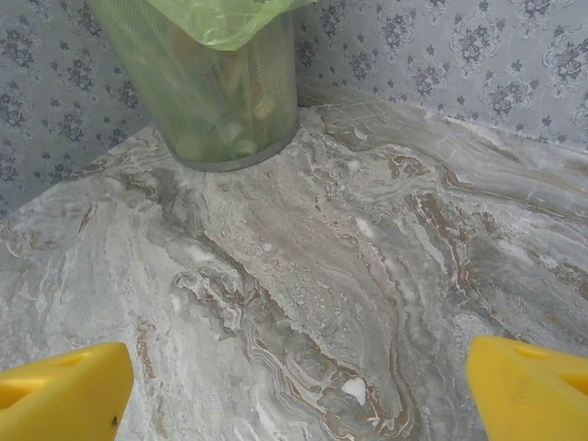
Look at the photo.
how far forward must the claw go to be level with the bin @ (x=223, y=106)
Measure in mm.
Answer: about 384 millimetres
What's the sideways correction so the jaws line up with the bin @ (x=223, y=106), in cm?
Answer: left: 8.7 centimetres
